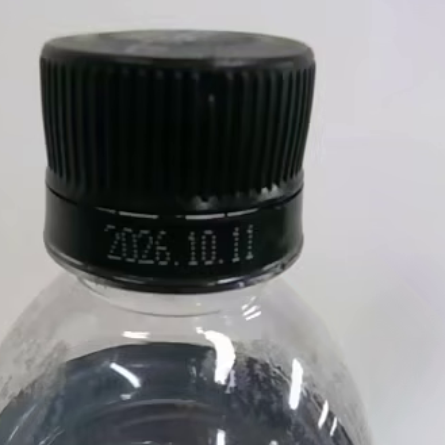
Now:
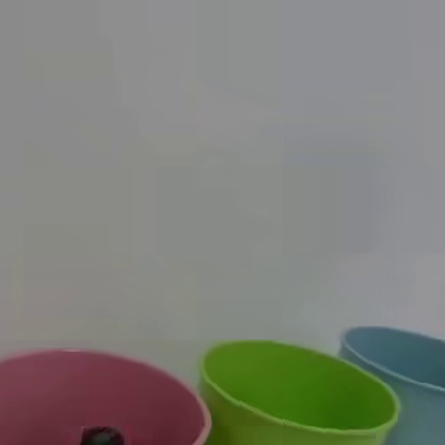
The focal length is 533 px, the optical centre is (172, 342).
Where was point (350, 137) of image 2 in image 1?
[417, 274]
